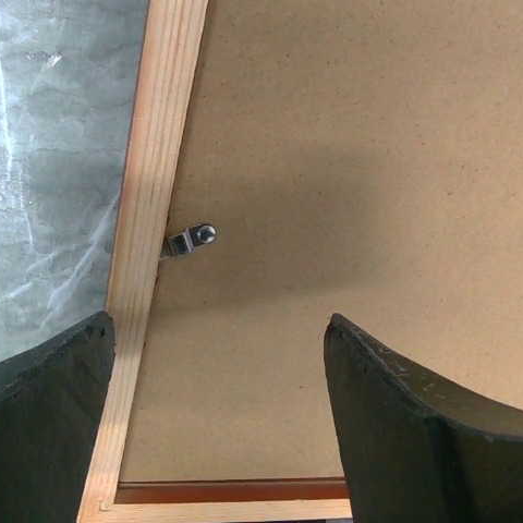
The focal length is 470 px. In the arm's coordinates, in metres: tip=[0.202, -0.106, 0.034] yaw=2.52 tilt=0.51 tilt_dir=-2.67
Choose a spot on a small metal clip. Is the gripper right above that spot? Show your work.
Small metal clip: pixel (198, 234)
Spot straight below the gripper: (204, 286)
Gap right in the picture ≈ -0.002 m
Gap up in the picture ≈ 0.020 m
Picture right, in the arm's axes = (cos(yaw), sin(yaw)) = (cos(2.52), sin(2.52)) = (-0.813, 0.582)
Picture up, in the arm's axes = (-sin(yaw), cos(yaw)) = (-0.582, -0.813)
Move = gap right · picture right + gap up · picture up = -0.002 · (-0.813, 0.582) + 0.020 · (-0.582, -0.813) = (-0.010, -0.017) m
New position = tip + move = (0.202, -0.106) + (-0.010, -0.017) = (0.192, -0.123) m
Distance to move = √((-0.010)² + (-0.017)²) = 0.01972 m
Lined up (within 0.02 m)? 0.01972 < 0.02, so yes
